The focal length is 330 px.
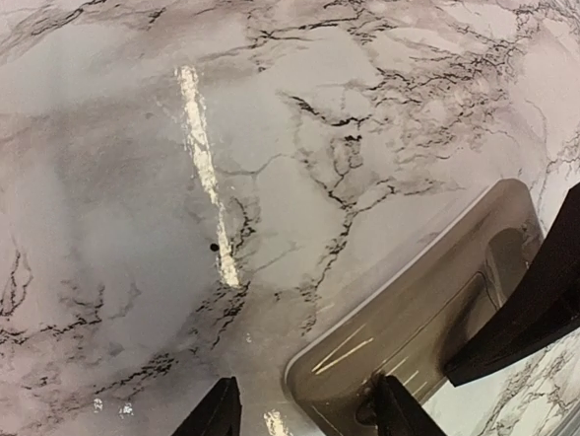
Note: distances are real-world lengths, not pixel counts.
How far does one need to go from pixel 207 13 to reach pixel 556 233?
0.459 ft

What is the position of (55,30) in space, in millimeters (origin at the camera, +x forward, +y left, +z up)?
(86, 85, 67)

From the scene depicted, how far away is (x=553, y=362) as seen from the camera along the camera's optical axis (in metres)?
0.159

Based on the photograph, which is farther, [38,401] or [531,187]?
[531,187]

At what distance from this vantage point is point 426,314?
100mm

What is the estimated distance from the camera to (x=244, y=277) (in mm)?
104

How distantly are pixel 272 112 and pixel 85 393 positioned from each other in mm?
115

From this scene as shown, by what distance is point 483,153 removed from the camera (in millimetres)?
137

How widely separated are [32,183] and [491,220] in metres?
0.166

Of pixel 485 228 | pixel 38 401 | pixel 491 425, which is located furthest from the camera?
pixel 491 425

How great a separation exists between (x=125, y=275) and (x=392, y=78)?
12.2 centimetres

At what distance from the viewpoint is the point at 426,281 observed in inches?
4.17

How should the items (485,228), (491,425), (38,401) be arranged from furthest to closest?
(491,425) > (485,228) > (38,401)

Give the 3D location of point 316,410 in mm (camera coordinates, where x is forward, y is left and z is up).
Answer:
(91, -8, -59)

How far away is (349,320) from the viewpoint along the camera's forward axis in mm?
106

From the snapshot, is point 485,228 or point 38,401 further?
point 485,228

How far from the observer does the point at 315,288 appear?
0.364 feet

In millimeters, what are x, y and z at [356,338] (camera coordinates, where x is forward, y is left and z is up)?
(98, -21, -38)

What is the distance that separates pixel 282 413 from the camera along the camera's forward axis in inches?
4.18

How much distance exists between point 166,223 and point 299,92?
0.063m

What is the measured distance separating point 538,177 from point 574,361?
15.2cm

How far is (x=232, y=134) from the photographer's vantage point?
0.105 metres

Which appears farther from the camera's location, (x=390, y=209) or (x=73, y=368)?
(x=390, y=209)
